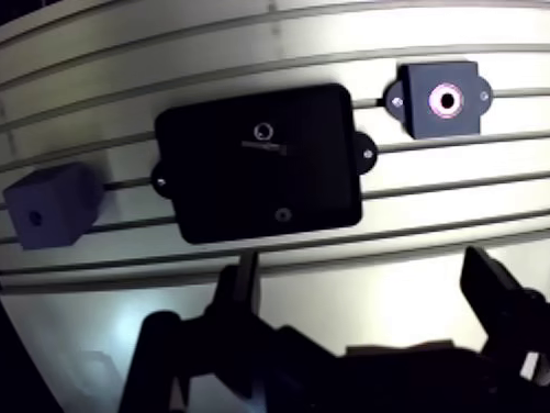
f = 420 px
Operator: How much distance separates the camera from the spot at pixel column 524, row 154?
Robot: The camera is 420 mm from the spot at pixel column 524, row 154.
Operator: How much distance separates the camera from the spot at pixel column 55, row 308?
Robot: The camera is 524 mm from the spot at pixel column 55, row 308.
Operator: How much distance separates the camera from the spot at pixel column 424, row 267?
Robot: The camera is 470 mm from the spot at pixel column 424, row 267.
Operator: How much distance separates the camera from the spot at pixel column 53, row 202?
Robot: The camera is 397 mm from the spot at pixel column 53, row 202.
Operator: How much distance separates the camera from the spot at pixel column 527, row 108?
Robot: The camera is 400 mm from the spot at pixel column 527, row 108.
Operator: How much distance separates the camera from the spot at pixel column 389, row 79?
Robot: The camera is 402 mm from the spot at pixel column 389, row 79.
